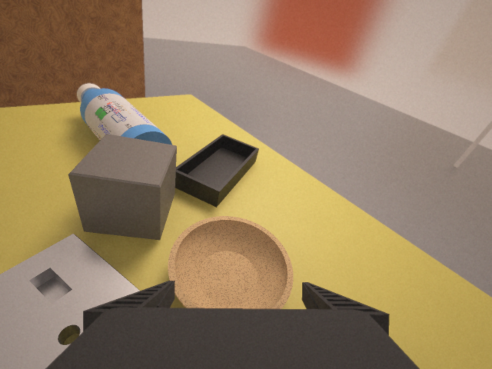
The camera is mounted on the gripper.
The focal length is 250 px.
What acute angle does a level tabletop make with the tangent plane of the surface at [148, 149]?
roughly 0°

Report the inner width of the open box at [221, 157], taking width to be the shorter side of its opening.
roughly 4.6 centimeters

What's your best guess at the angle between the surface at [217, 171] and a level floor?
roughly 0°

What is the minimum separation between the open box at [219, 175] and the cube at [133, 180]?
roughly 0.9 centimeters

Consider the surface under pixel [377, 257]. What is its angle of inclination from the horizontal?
roughly 0°

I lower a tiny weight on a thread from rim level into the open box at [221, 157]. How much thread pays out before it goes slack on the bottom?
roughly 1.7 centimeters

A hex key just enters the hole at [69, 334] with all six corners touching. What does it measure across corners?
roughly 1.0 centimeters

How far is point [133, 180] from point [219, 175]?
roughly 12.3 centimeters

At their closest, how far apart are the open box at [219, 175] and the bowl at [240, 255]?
roughly 3.3 centimeters

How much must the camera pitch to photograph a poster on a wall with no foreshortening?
roughly 36°

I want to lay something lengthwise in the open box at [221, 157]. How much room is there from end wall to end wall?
roughly 9.9 centimeters

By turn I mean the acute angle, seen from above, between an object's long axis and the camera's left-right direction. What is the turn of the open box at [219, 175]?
roughly 66°

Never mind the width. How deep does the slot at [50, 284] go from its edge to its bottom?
roughly 1.0 centimeters

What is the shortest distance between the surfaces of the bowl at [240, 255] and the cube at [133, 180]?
roughly 1.9 centimeters

